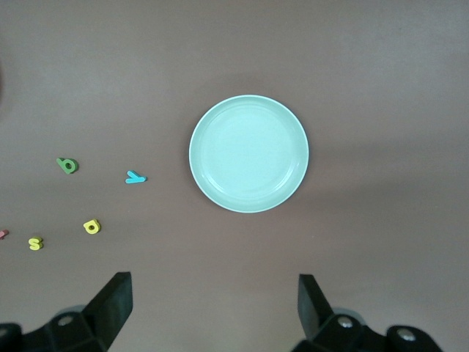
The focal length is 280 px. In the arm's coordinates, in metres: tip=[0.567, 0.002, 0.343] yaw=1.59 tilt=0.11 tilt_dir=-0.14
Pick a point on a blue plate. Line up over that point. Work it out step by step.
Blue plate: pixel (250, 152)
Where the gripper would land: (231, 168)
Error right in the picture ≈ 0.033 m
Error up in the picture ≈ 0.028 m
Picture right, in the arm's axes = (cos(yaw), sin(yaw)) = (cos(1.59), sin(1.59)) = (-0.019, 1.000)
Picture up, in the arm's axes = (-sin(yaw), cos(yaw)) = (-1.000, -0.019)
Move = error right * picture right + error up * picture up = 0.033 * (-0.019, 1.000) + 0.028 * (-1.000, -0.019) = (-0.029, 0.032) m
Goal = tip + move = (0.567, 0.002) + (-0.029, 0.032) = (0.538, 0.034) m
Length of the move = sqrt((-0.029)^2 + 0.032^2) = 0.043 m
Already lined up (within 0.02 m)? 0.043 >= 0.02, so no
